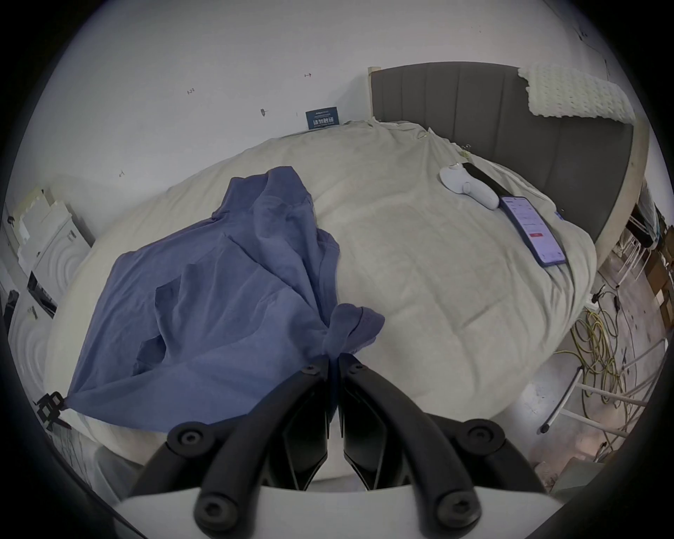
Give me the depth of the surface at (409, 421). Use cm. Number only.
5.0
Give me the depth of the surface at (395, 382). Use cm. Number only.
15.9
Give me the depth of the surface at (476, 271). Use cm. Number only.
21.8
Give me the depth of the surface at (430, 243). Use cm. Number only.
25.6
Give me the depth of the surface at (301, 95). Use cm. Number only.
77.8
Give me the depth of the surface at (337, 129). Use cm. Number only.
79.4
